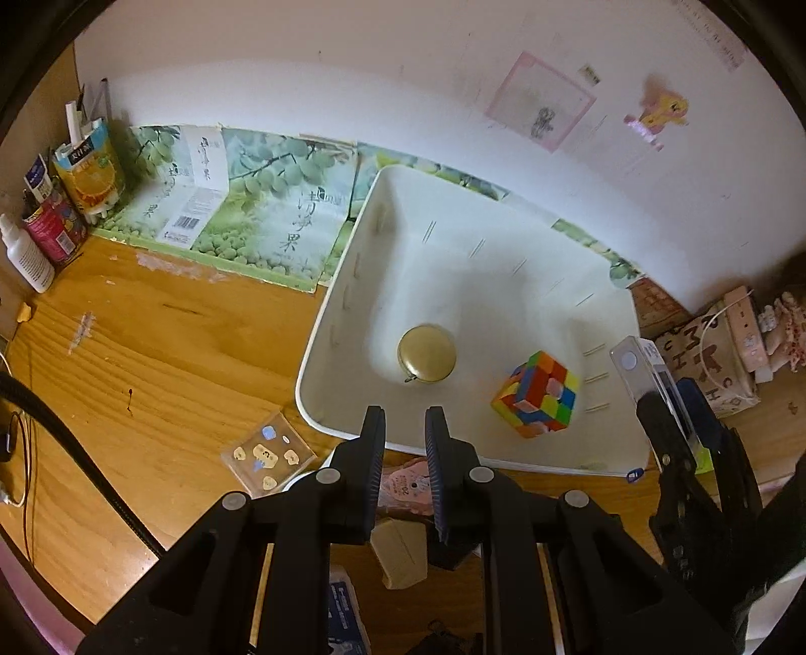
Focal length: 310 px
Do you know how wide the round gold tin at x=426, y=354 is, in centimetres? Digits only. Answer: 5.7
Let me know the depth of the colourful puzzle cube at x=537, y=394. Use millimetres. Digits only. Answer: 241
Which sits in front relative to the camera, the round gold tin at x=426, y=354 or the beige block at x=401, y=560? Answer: beige block
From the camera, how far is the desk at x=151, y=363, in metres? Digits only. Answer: 0.216
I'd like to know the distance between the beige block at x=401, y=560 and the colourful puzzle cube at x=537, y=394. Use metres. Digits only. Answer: 0.174
